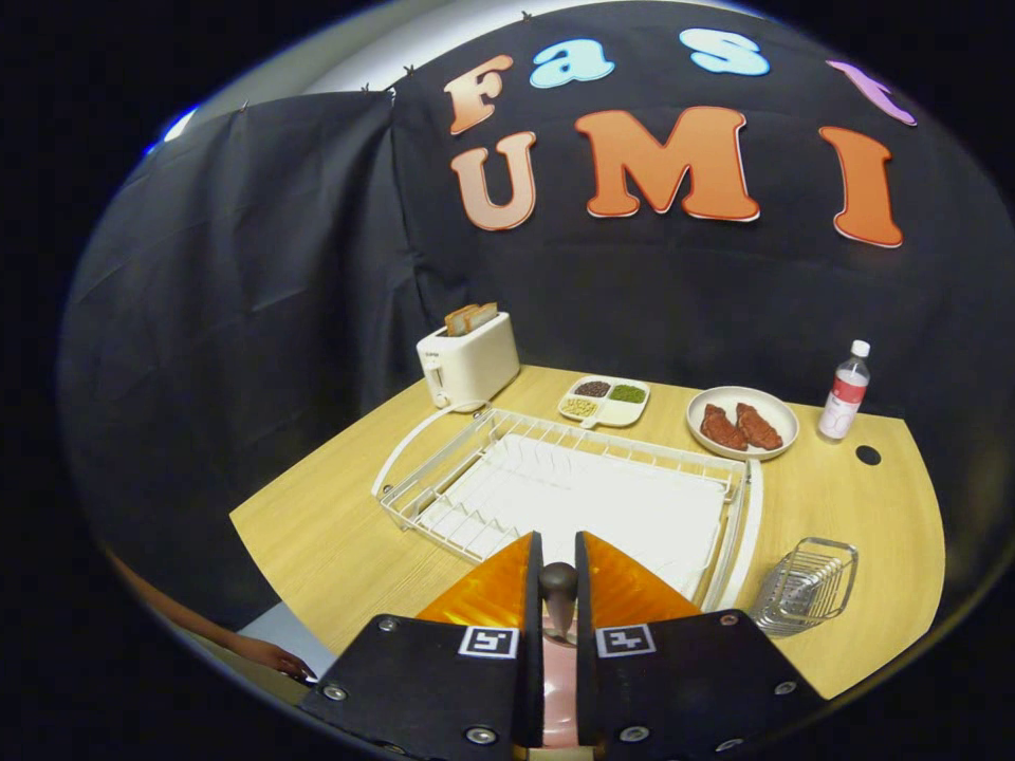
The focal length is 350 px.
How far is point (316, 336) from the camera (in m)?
0.783
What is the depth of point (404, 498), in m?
0.411
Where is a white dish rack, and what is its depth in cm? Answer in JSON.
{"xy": [460, 465], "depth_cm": 46.6}
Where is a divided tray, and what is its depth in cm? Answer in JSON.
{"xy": [606, 403], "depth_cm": 59.5}
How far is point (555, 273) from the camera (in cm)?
76.2
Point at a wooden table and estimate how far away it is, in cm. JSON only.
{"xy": [323, 540], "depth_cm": 34.4}
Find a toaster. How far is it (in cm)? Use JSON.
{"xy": [468, 363], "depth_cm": 57.4}
